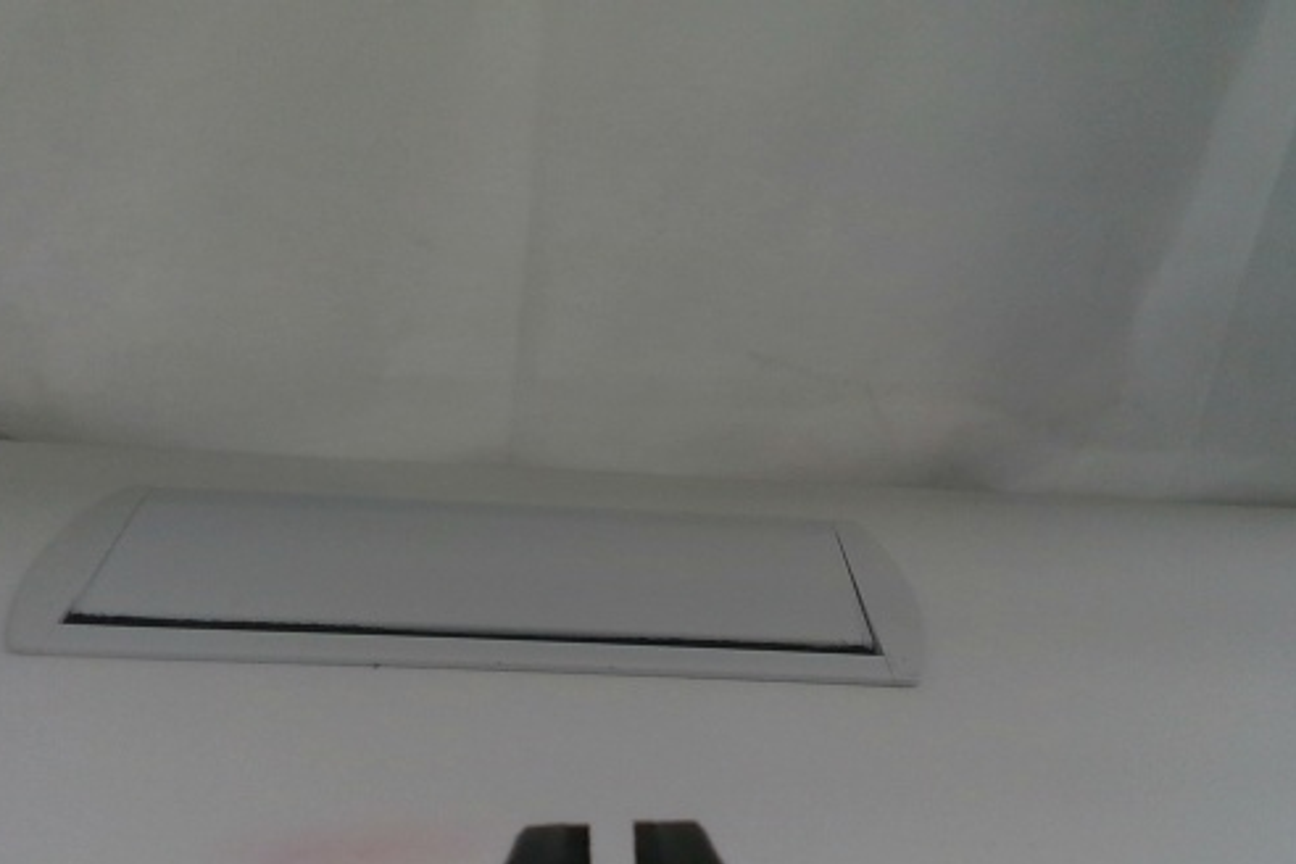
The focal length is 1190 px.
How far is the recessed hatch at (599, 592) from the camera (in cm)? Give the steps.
Real span ≈ 34.2 cm
Edge pixels: (35, 567), (909, 606)
Apparent span = √((909 - 35)² + (606 - 567)²) = 875 px
Distance = focal length · real span / apparent span = 1190 · 34.2 / 875 = 46.5 cm
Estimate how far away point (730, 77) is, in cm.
48.2
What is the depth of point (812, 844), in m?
0.364
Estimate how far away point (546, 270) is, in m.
0.522
